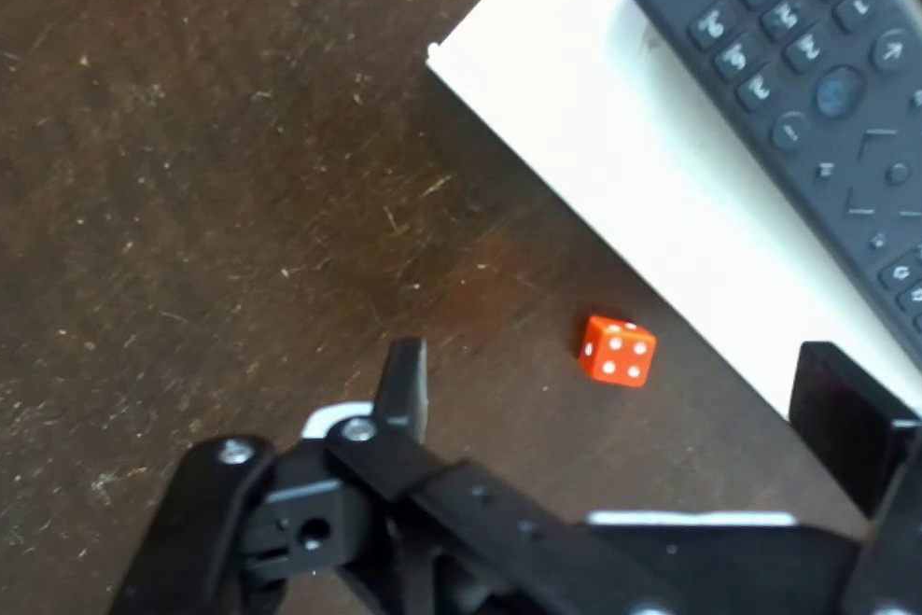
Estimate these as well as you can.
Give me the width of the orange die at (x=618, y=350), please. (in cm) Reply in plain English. It measures about 2.0cm.
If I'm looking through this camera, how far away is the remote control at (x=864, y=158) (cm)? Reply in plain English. I'd estimate 16.8cm.
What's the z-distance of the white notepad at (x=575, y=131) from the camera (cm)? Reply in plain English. 18.6cm, roughly.
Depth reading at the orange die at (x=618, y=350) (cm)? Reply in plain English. Around 18.9cm.
